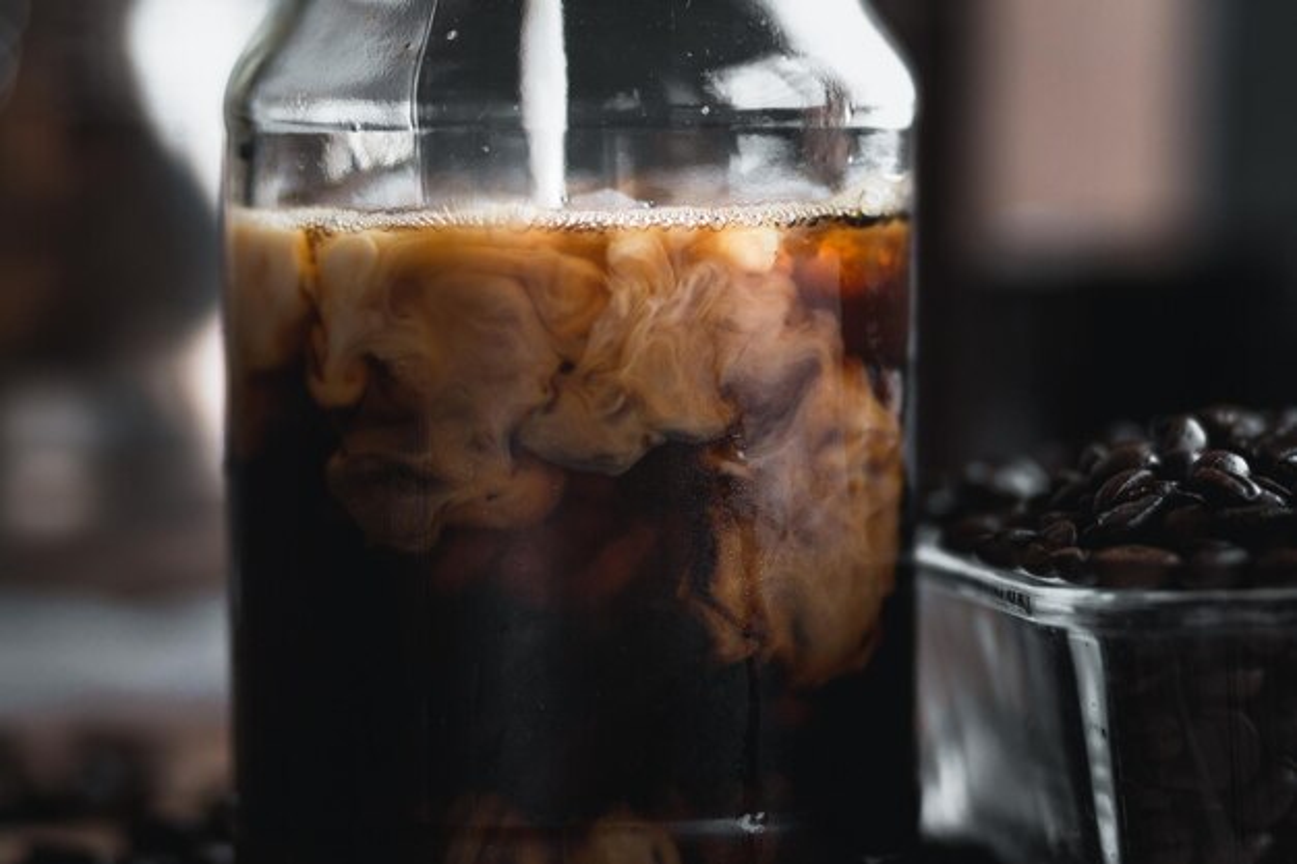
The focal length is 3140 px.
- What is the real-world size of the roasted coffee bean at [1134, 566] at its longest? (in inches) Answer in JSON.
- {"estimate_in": 0.4}
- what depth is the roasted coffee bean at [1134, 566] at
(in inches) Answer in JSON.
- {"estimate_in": 16.0}
